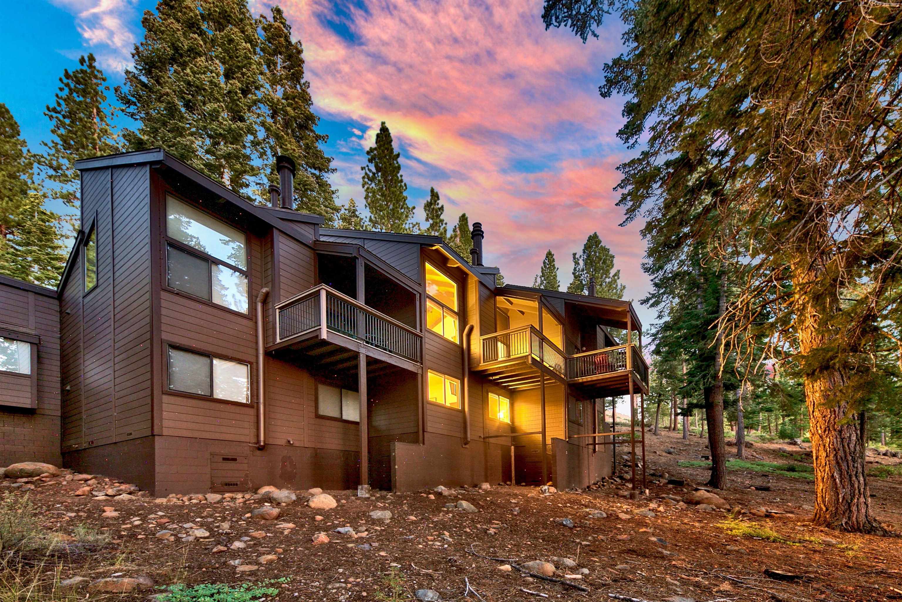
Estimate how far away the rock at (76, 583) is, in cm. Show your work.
Edge pixels: (59, 583), (90, 580)
True size ≈ 24.8 cm
Size in the image = √((90 − 59)² + (583 − 580)²) = 31 px
Focal length ≈ 430 px
Depth = focal length × true size ÷ size in the image = 430 × 24.8 ÷ 31 = 344.0 cm
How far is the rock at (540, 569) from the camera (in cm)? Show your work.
Edge pixels: (520, 565), (555, 572)
True size ≈ 40.3 cm
Size in the image = √((555 − 520)² + (572 − 565)²) = 36 px
Depth = focal length × true size ÷ size in the image = 430 × 40.3 ÷ 36 = 481.4 cm
